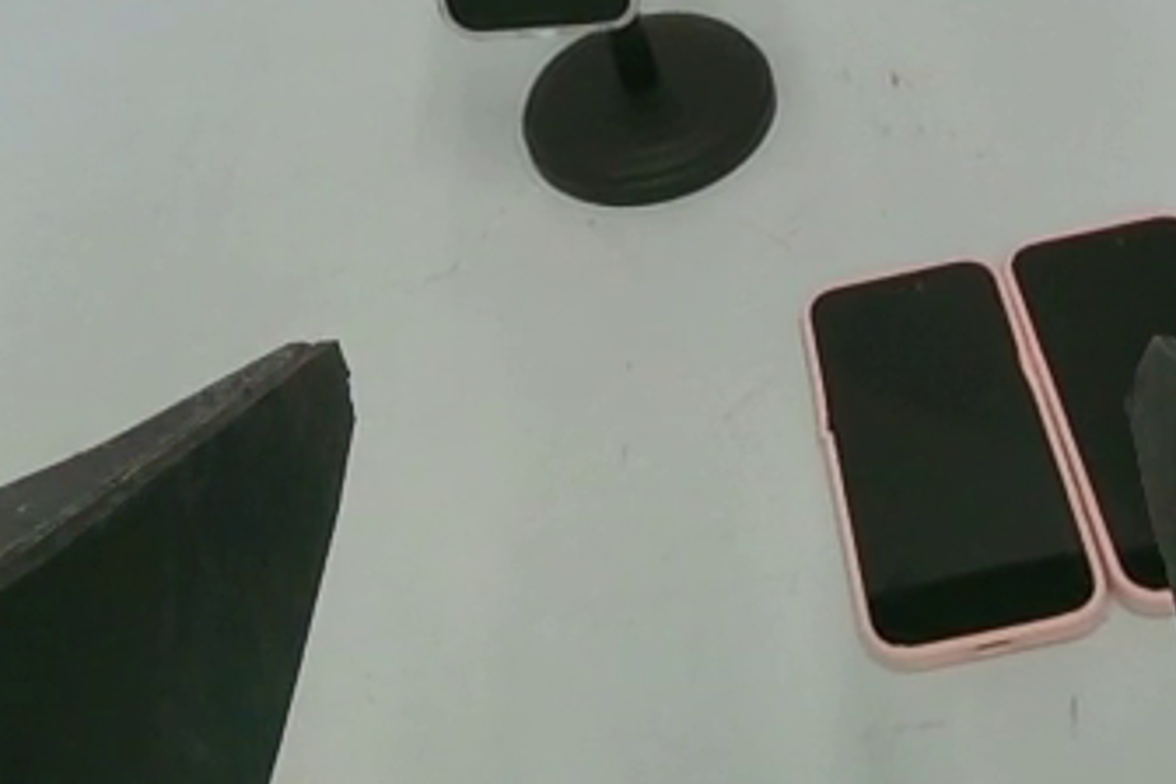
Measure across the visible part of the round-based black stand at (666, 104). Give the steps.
Physical span ≈ 10.8 cm
Opposite edges: (528, 151), (767, 71)
Span in the image = √((767 - 528)² + (151 - 71)²) = 252 px
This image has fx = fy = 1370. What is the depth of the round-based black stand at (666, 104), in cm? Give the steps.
Distance from the camera = focal length · physical span / span in the image = 1370 · 10.8 / 252 = 58.7 cm
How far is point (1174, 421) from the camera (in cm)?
13.9
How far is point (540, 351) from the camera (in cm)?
52.2
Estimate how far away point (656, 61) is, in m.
0.59
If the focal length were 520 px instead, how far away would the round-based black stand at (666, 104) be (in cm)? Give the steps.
Distance from the camera = focal length · physical span / span in the image = 520 · 10.8 / 252 = 22.3 cm
